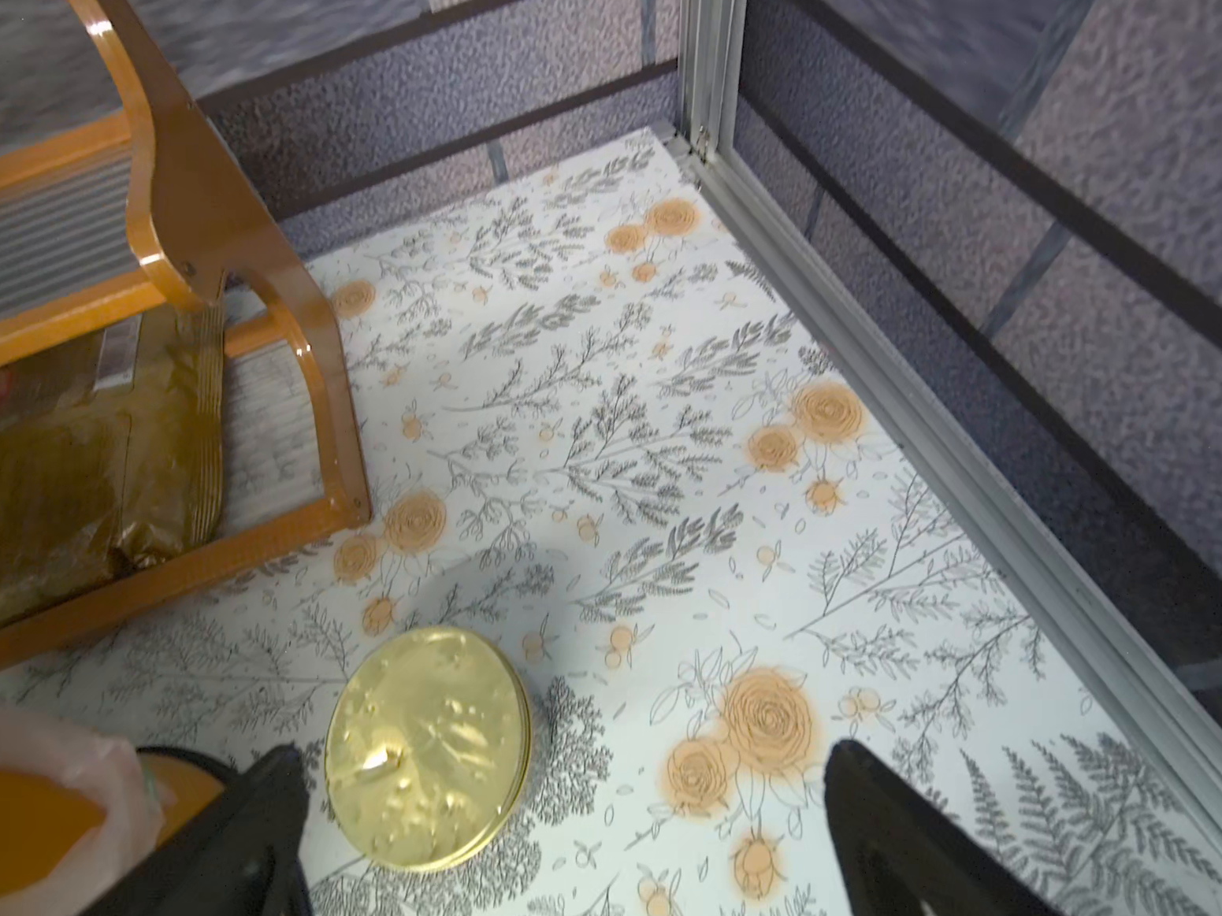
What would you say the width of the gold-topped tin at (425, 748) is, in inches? Roughly 3 inches
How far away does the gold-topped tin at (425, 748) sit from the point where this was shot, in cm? Roughly 21 centimeters
